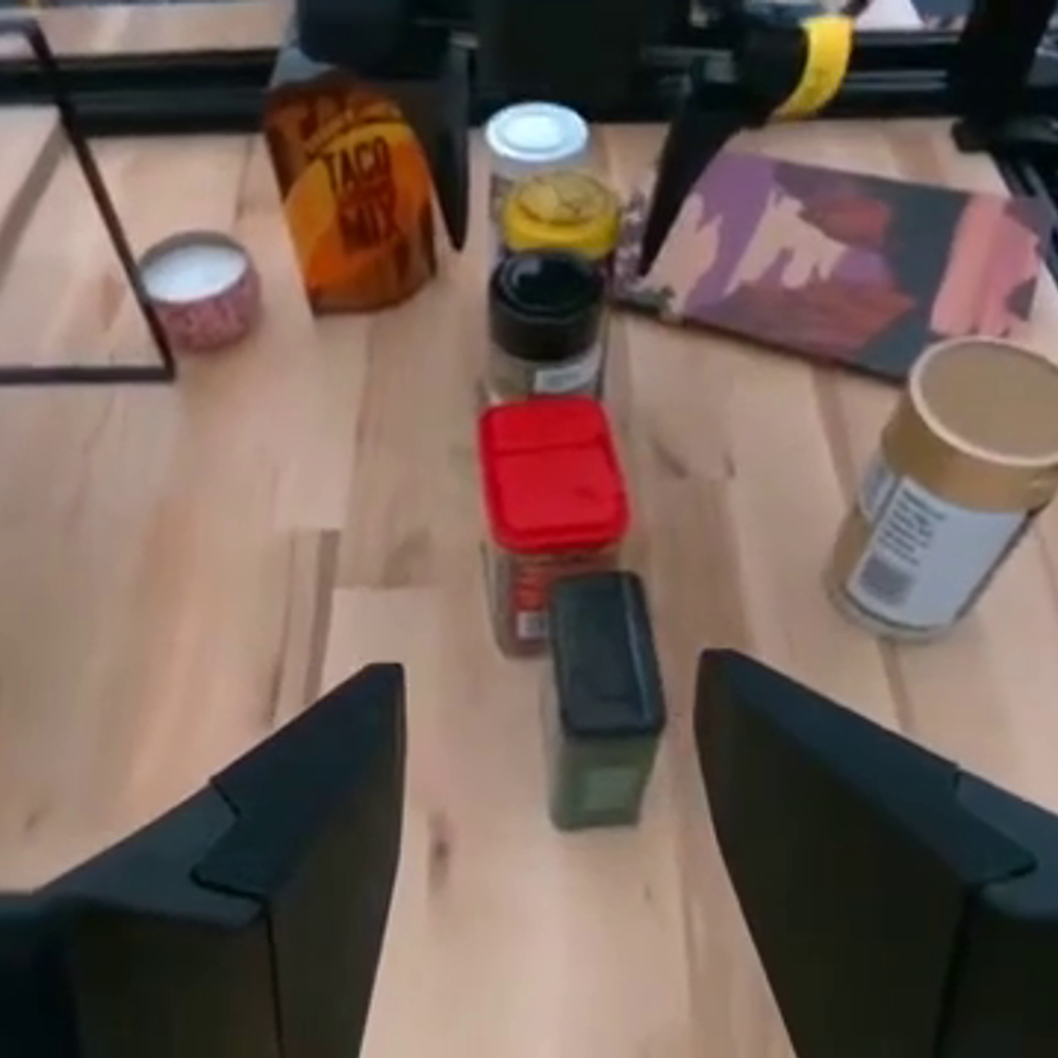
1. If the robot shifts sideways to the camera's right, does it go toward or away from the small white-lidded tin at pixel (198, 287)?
away from
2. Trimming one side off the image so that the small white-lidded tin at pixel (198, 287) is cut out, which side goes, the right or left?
left
